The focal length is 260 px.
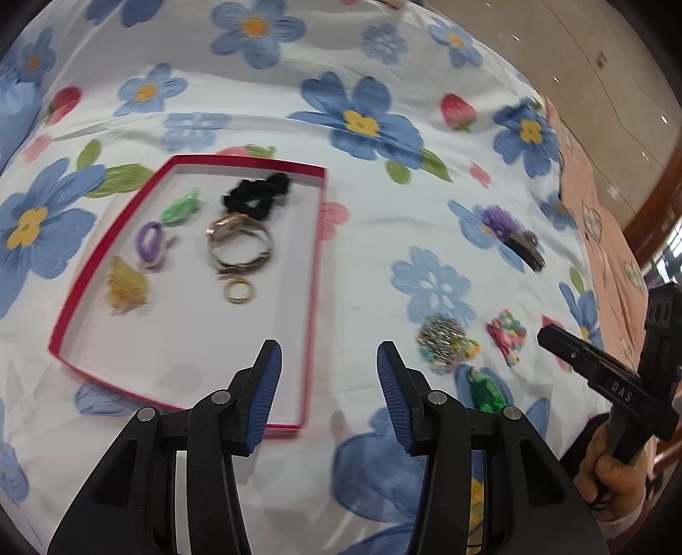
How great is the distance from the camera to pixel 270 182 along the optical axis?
10.59 inches

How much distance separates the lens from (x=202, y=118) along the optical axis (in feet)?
1.068

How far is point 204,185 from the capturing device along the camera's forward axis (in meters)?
0.285

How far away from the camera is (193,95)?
1.109 feet

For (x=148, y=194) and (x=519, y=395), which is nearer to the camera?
(x=519, y=395)

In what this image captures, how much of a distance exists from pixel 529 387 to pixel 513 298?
0.132m

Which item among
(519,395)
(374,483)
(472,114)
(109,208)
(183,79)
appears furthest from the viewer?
(472,114)

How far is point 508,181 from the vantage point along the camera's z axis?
0.551 meters

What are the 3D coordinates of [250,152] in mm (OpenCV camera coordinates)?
(-111, -181, 330)

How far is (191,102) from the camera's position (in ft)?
1.108

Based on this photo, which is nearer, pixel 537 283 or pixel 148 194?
pixel 148 194

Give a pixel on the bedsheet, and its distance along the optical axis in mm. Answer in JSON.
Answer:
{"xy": [383, 238], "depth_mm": 293}

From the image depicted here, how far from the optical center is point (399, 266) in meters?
0.275

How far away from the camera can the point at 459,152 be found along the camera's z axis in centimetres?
52.5

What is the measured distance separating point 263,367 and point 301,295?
12.8cm

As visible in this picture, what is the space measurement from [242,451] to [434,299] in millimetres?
246

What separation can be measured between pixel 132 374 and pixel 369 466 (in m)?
0.178

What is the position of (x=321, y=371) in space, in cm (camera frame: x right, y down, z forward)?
(-0.5, 6.6, 18.4)
